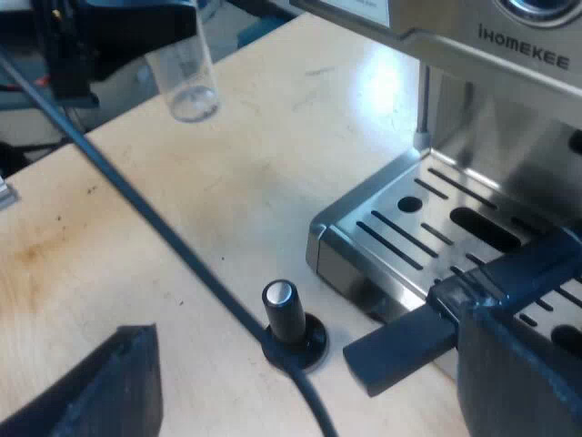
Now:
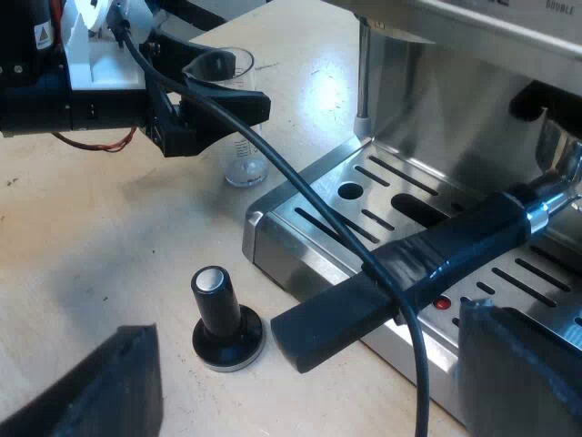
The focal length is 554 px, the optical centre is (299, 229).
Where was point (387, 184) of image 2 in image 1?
[446, 197]
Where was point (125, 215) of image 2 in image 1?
[195, 222]
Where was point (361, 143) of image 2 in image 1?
[420, 154]
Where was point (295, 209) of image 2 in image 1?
[356, 223]
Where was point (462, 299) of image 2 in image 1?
[521, 315]
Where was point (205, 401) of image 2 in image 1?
[275, 403]
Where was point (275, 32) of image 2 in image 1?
[333, 35]
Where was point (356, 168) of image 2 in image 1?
[416, 181]
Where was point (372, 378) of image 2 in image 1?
[431, 386]
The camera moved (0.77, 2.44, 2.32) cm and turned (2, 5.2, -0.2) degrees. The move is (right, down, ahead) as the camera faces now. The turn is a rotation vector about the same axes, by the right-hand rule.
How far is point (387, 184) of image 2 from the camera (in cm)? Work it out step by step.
In image 1: (446, 197)
Lens distortion: small
Without the rotation = (446, 197) rotated by (-2, -5.2, 0.2) degrees = (393, 217)
Shift in y = 217 − 184 = 33 px
Pixels from centre = 217 − 229 = -12 px
Depth = (focal length × move down − pixels from centre × move ahead) ÷ shift = (554 × 2.44 − (-12) × 2.32) ÷ 33 = (1351.76 − (-27.84)) ÷ 33 = 1379.6 ÷ 33 = 41.8 cm
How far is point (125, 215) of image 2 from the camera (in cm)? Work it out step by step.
In image 1: (195, 222)
Lens distortion: small
Without the rotation = (195, 222) rotated by (-2, -5.2, 0.2) degrees = (142, 241)
Shift in y = 241 − 215 = 26 px
Pixels from centre = 241 − 229 = 12 px
Depth = (focal length × move down − pixels from centre × move ahead) ÷ shift = (554 × 2.44 − 12 × 2.32) ÷ 26 = (1351.76 − 27.84) ÷ 26 = 1323.92 ÷ 26 = 50.9 cm
